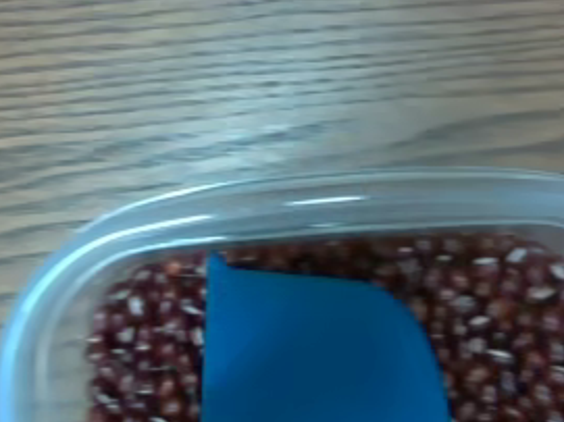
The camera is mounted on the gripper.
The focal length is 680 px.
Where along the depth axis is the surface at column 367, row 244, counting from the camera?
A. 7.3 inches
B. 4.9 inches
A
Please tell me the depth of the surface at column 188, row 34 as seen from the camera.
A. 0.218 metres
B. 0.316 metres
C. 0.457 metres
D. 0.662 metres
A
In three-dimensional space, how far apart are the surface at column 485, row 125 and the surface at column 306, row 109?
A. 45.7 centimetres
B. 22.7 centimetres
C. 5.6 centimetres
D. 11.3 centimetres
C
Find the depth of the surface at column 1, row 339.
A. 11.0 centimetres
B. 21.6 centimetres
B
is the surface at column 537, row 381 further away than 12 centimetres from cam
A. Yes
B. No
A
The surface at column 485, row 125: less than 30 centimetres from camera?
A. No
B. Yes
B
